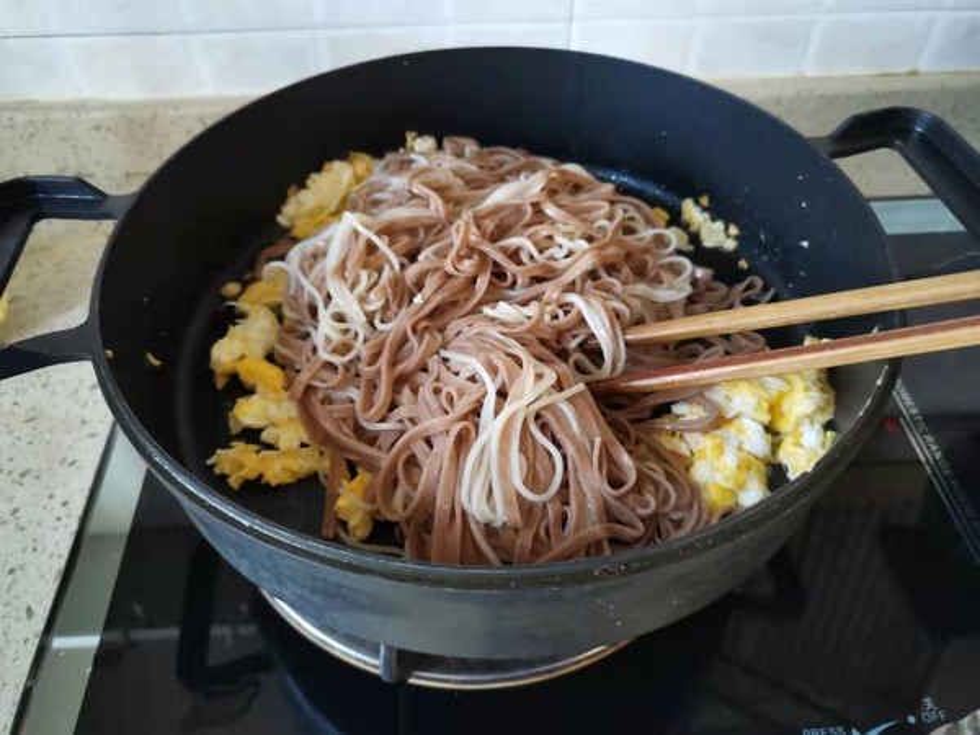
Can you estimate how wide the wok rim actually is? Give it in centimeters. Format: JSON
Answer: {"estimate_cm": 25.3}
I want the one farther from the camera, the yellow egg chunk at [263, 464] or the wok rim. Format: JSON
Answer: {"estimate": "yellow egg chunk"}
